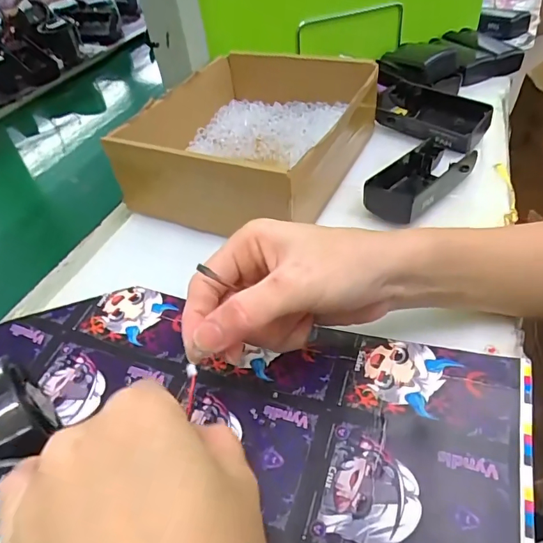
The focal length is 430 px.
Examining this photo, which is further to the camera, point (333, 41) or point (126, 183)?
point (333, 41)

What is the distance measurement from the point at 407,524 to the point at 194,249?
0.249 m

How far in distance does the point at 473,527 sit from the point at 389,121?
36.4cm

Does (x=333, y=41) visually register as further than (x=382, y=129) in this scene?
Yes

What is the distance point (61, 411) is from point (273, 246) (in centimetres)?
16.2

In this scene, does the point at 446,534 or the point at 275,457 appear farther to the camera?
the point at 275,457

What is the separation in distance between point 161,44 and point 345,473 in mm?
413

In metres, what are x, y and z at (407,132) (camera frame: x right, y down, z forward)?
(0.135, -0.138, 0.429)

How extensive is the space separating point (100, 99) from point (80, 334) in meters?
0.609

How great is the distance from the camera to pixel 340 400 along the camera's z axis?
23.7 centimetres

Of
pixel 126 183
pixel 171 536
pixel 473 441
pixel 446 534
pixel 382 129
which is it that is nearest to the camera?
pixel 171 536

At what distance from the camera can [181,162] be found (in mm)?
316

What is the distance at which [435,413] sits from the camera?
0.221 m

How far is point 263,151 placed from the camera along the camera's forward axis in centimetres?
44.0

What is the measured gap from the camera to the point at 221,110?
47.4 cm

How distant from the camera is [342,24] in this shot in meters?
0.512

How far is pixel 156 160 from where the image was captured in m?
0.330

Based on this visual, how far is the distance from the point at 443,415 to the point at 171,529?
0.159 m

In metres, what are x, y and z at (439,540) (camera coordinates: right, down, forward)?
(0.072, 0.115, 0.185)

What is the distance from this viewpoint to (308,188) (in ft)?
1.046

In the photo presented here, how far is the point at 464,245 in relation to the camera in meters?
0.227

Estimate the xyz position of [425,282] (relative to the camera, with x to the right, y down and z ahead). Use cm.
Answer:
(7.9, 0.5, 22.1)

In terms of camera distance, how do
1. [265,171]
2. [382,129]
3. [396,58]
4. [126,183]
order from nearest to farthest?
[265,171], [126,183], [382,129], [396,58]
